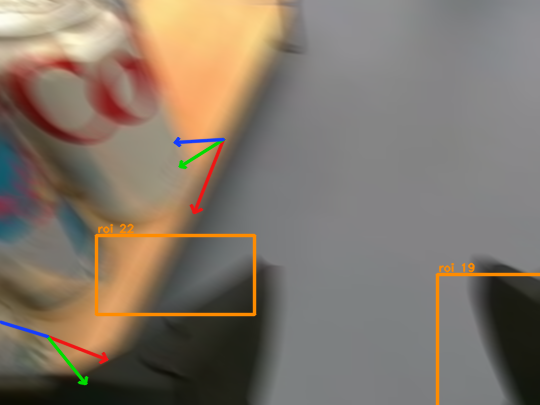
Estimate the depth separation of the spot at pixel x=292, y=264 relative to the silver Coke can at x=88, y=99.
~0.083 metres
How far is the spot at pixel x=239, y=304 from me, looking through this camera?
~0.081 metres
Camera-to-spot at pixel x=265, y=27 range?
~0.394 metres
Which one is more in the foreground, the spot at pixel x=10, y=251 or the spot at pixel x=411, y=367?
the spot at pixel x=10, y=251
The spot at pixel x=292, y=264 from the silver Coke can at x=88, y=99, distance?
~0.153 metres
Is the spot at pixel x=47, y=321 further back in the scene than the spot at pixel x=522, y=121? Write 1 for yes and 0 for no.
0
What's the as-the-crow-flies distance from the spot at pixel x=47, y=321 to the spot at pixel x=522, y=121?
~0.348 metres
